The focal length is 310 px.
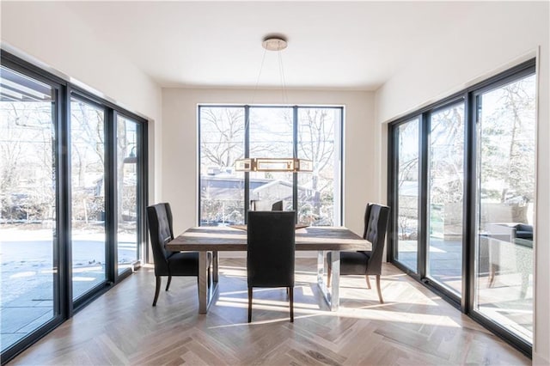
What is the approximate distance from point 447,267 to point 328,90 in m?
3.11

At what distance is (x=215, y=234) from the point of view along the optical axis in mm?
3459

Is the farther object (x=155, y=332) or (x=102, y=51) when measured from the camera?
(x=102, y=51)

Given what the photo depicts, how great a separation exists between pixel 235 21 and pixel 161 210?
6.97 ft

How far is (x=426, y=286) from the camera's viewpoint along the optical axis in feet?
12.5

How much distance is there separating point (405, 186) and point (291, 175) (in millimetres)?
1785

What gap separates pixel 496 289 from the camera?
2742 millimetres

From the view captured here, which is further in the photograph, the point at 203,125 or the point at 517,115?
the point at 203,125

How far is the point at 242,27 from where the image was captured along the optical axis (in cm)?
295

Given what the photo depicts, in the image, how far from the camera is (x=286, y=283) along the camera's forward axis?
289cm

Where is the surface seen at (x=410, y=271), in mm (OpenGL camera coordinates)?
(1864, -1225, -4254)

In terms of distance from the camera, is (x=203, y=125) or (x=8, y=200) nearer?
(x=8, y=200)

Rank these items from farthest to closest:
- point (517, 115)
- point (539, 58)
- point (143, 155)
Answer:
point (143, 155) > point (517, 115) > point (539, 58)

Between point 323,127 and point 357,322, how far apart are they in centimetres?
332

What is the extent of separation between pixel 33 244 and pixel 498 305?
4.03 meters

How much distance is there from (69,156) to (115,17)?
1.35 m

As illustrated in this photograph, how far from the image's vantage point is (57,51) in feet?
8.42

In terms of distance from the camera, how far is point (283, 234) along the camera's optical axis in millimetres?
2832

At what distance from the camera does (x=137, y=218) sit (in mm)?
4707

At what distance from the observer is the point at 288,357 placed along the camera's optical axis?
232 cm

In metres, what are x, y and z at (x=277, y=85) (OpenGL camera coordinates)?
(0.03, 1.53, -4.84)

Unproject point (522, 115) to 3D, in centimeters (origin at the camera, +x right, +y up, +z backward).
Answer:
(198, 54, -247)

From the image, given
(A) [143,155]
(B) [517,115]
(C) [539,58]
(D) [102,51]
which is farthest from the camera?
(A) [143,155]
